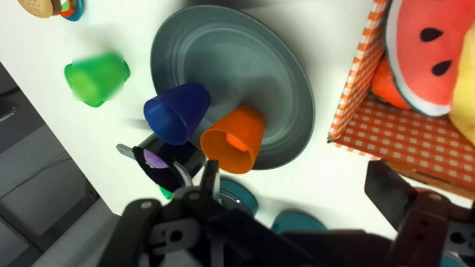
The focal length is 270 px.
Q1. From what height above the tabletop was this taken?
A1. 30.7 centimetres

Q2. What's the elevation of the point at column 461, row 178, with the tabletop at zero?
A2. 9.4 centimetres

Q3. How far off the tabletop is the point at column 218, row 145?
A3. 6.9 centimetres

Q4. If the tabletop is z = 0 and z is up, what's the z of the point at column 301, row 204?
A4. 0.0 centimetres

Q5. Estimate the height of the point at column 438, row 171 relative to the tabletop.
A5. 9.3 centimetres

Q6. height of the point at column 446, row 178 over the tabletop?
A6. 9.8 centimetres

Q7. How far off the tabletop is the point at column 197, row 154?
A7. 3.9 centimetres

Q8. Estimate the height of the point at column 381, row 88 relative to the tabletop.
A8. 5.0 centimetres

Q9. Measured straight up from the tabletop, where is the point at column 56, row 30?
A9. 0.0 centimetres

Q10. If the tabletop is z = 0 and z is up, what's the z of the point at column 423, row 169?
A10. 9.6 centimetres

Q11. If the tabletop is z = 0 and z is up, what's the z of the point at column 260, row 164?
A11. 3.6 centimetres

